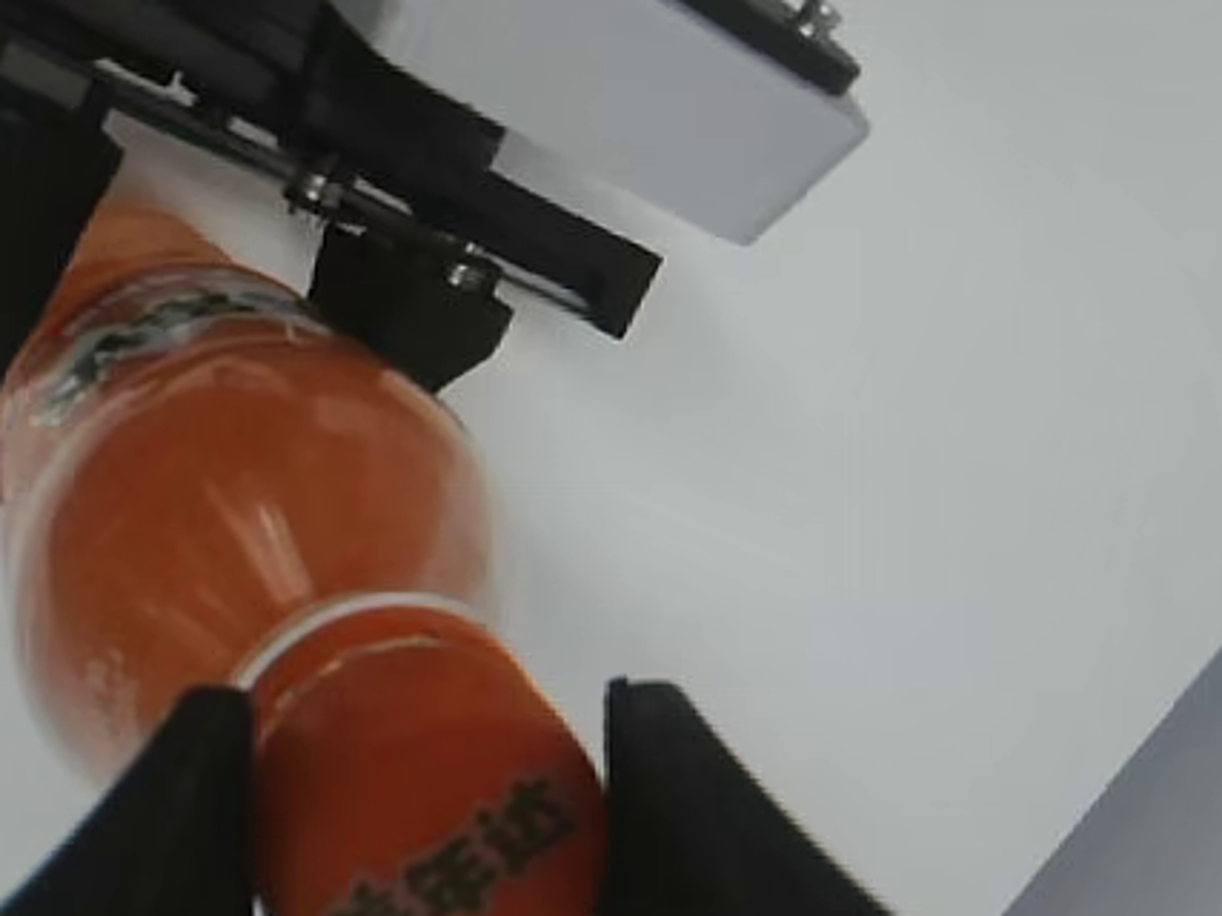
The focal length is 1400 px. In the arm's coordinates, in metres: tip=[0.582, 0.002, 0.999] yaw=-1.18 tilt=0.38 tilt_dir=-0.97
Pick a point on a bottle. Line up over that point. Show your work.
Bottle: at (230, 502)
Where the gripper would land: (434, 799)
Offset right in the image ~ -0.008 m
Offset up in the image ~ 0.016 m
Image right, in the arm's axes = (cos(yaw), sin(yaw)) = (cos(-1.18), sin(-1.18)) = (0.381, -0.925)
Image up, in the arm's axes = (-sin(yaw), cos(yaw)) = (0.925, 0.381)
Move = offset right * image right + offset up * image up = -0.008 * (0.381, -0.925) + 0.016 * (0.925, 0.381) = (0.012, 0.013) m
Target = tip + move = (0.582, 0.002) + (0.012, 0.013) = (0.594, 0.015) m
Distance to move = sqrt(0.012**2 + 0.013**2) = 0.018 m
Lined up before the move (within 0.02 m)? 0.018 < 0.02, so yes
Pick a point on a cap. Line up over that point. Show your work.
Cap: at (424, 857)
Where the gripper would land: (434, 799)
Offset right in the image ~ -0.006 m
Offset up in the image ~ 0.002 m
Image right, in the arm's axes = (cos(yaw), sin(yaw)) = (cos(-1.18), sin(-1.18)) = (0.381, -0.925)
Image up, in the arm's axes = (-sin(yaw), cos(yaw)) = (0.925, 0.381)
Move = offset right * image right + offset up * image up = -0.006 * (0.381, -0.925) + 0.002 * (0.925, 0.381) = (0.000, 0.006) m
Target = tip + move = (0.582, 0.002) + (0.000, 0.006) = (0.582, 0.008) m
Distance to move = sqrt(0.000**2 + 0.006**2) = 0.006 m
Lined up before the move (within 0.02 m)? 0.006 < 0.02, so yes
